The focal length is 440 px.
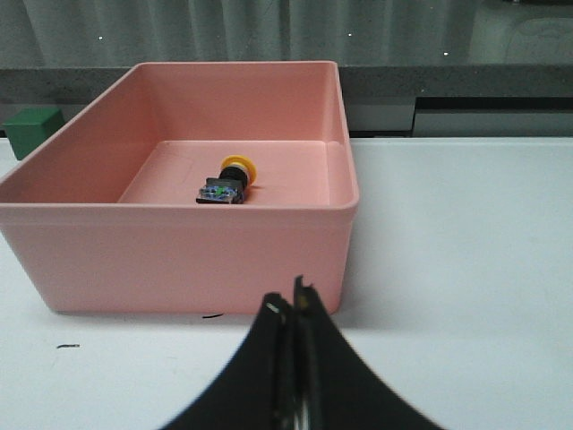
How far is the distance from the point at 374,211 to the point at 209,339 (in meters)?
0.214

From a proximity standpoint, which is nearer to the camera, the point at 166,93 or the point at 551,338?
the point at 551,338

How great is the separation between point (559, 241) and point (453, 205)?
0.096 m

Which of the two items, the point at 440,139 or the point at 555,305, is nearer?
the point at 555,305

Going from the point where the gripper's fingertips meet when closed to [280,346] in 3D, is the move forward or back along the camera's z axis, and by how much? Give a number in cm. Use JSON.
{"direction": "back", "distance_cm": 3.0}

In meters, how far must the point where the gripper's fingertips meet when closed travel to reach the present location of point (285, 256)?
0.170

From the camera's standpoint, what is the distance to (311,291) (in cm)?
11.1

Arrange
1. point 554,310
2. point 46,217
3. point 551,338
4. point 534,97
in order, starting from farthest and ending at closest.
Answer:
point 534,97
point 554,310
point 551,338
point 46,217

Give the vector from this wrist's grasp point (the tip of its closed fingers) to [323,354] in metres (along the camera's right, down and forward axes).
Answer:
(0.004, -0.004, -0.035)

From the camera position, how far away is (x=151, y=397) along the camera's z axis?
27.5cm

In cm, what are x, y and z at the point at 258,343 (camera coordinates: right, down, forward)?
(-0.5, 2.7, 8.6)

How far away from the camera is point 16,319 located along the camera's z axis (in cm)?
33.1

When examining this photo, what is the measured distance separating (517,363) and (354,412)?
10.93 inches

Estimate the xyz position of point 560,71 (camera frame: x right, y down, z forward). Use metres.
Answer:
(0.325, -0.157, 0.523)

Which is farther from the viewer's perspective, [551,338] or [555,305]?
[555,305]

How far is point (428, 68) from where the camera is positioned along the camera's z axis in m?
0.535

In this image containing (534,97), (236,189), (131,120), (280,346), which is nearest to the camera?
(280,346)

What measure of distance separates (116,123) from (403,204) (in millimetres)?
309

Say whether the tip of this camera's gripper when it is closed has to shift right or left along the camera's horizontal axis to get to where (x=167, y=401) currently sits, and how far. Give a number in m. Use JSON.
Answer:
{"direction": "left", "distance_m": 0.074}

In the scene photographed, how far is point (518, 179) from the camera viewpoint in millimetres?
490

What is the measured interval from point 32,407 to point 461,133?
0.550 m

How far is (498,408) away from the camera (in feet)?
0.868

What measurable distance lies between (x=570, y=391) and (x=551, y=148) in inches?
14.41

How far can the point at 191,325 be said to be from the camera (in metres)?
0.322

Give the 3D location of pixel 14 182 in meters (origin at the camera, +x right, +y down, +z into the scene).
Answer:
(-0.186, -0.015, 0.308)

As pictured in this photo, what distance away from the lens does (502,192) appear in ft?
1.540

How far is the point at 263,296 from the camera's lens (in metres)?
0.308
